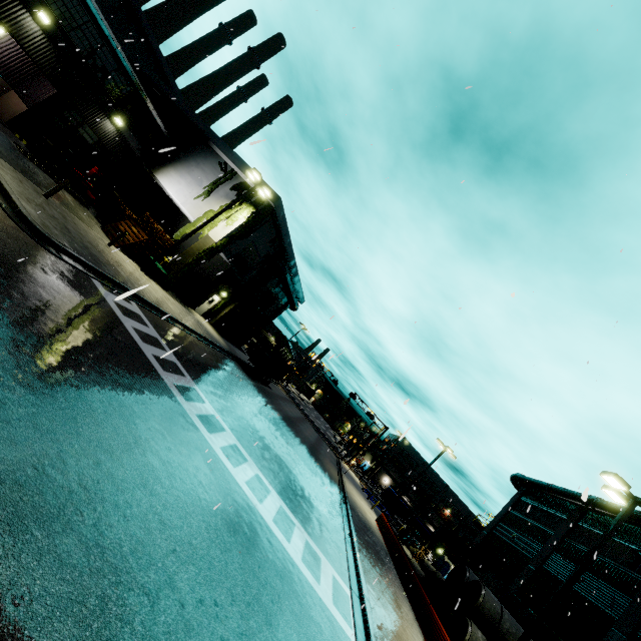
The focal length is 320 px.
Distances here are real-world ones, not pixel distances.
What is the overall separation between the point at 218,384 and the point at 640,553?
28211 mm

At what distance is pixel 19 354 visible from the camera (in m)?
5.70

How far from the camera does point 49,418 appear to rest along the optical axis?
17.1 feet

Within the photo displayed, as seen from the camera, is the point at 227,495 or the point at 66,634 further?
the point at 227,495

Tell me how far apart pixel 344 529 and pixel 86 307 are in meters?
16.4

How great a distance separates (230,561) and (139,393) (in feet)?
15.4

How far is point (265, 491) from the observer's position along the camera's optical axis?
37.4 ft

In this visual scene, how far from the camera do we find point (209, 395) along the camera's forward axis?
14.3m

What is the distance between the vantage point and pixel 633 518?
66.8ft

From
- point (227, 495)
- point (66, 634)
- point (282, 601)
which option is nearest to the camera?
point (66, 634)

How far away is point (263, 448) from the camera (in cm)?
1559

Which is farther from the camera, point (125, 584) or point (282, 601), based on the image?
point (282, 601)

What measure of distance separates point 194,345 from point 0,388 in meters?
14.9

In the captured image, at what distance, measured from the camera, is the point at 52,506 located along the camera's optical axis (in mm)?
4145

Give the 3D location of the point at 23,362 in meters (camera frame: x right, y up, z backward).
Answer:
(-5.22, -0.73, -5.63)

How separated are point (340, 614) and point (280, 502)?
149 inches

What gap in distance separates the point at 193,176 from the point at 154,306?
1391 cm

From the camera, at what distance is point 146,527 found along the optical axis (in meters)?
5.28

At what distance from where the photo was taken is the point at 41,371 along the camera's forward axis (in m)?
5.87

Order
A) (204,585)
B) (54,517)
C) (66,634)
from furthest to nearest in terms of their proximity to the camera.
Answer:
(204,585) → (54,517) → (66,634)

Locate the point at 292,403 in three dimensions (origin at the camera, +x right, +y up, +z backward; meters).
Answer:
(-4.64, -13.91, -53.94)

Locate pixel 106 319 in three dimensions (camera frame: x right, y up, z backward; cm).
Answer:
(-690, 2, -1034)
